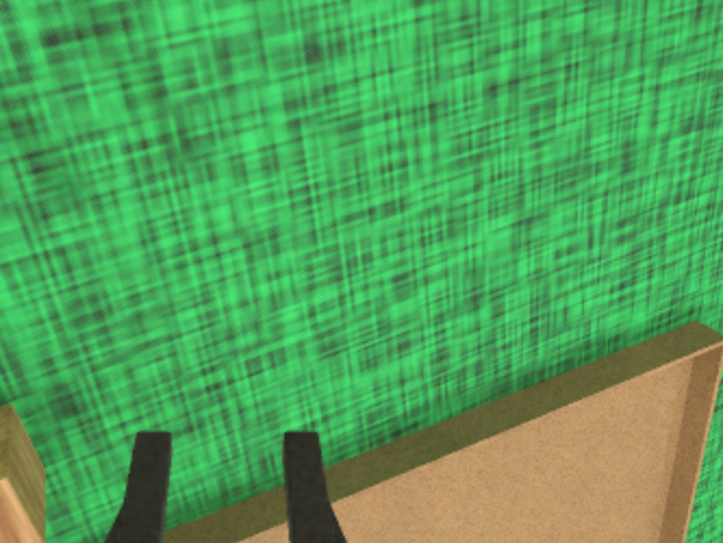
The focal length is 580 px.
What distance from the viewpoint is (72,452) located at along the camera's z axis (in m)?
0.154

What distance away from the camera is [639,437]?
27.9 cm

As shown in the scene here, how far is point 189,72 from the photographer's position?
12.3 cm

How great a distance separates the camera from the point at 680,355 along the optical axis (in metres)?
0.249

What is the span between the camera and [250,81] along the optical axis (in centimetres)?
13.1

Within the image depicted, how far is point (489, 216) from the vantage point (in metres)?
0.188

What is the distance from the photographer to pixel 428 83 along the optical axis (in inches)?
6.11
